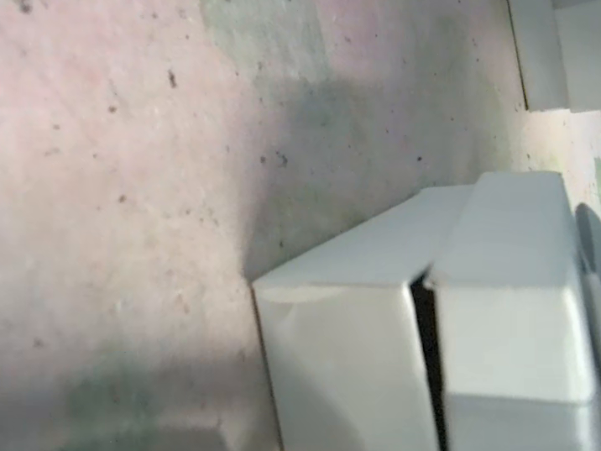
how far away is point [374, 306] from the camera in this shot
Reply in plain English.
Close to 0.092 meters.
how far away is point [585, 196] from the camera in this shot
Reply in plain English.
Close to 0.301 meters.
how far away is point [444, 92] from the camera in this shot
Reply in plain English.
Close to 0.170 meters.
